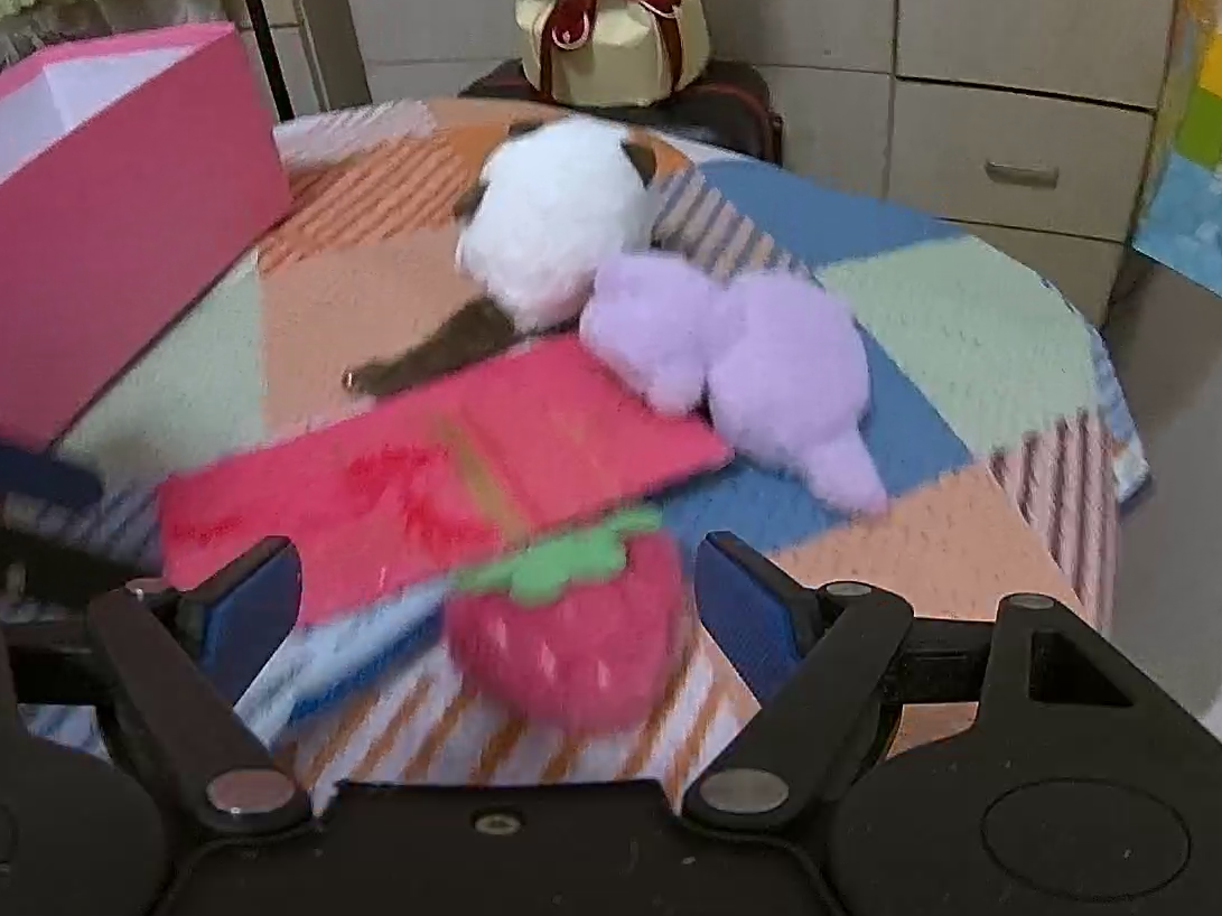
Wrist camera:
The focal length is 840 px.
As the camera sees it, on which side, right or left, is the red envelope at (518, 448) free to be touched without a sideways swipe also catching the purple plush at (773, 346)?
Left
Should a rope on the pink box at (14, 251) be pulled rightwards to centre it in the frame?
Yes
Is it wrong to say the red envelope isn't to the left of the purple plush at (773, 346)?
Yes
